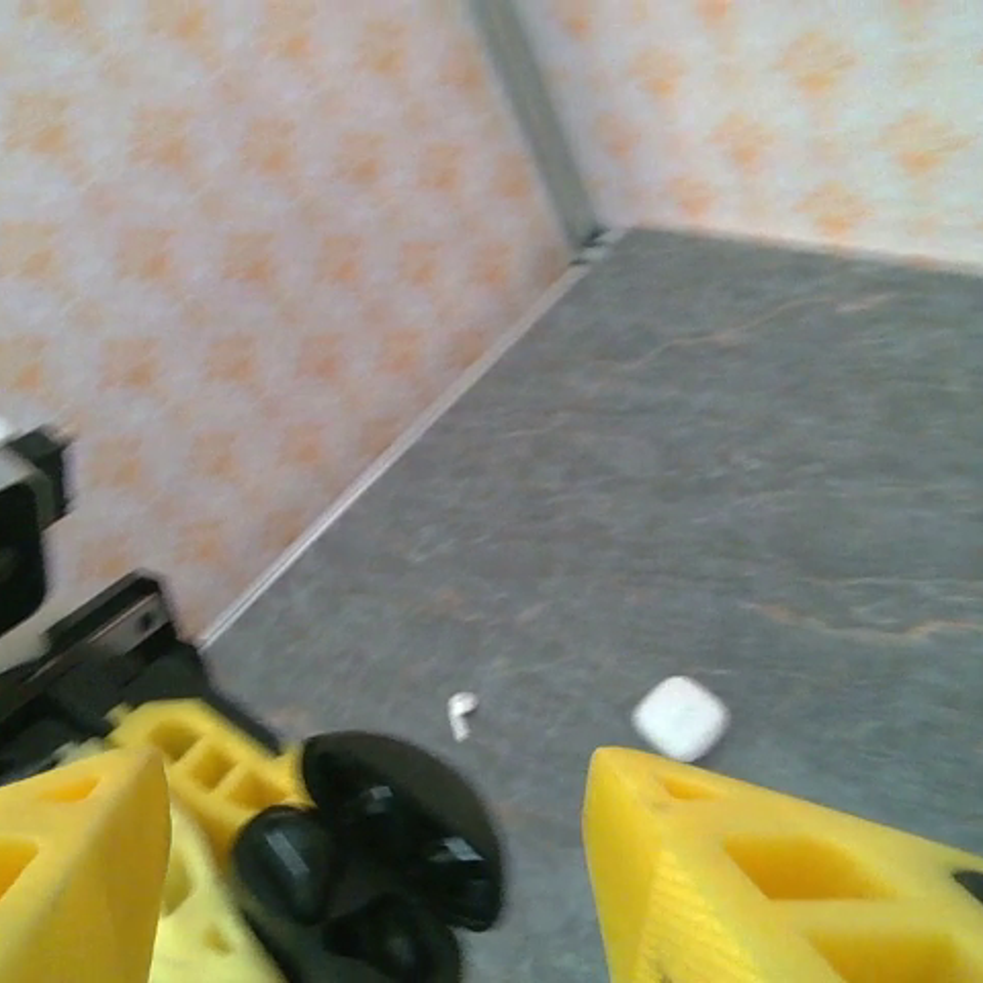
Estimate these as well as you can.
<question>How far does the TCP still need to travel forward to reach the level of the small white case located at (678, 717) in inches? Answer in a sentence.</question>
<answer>Measured along the approach axis, the fingertips are short of the small white case located at (678, 717) by 11.5 inches.</answer>
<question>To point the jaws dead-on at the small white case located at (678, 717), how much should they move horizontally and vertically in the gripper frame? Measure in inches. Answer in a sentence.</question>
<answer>The sideways and vertical offset from the gripper's axis to the small white case located at (678, 717) is 7.0 inches to the right and 10.0 inches down.</answer>
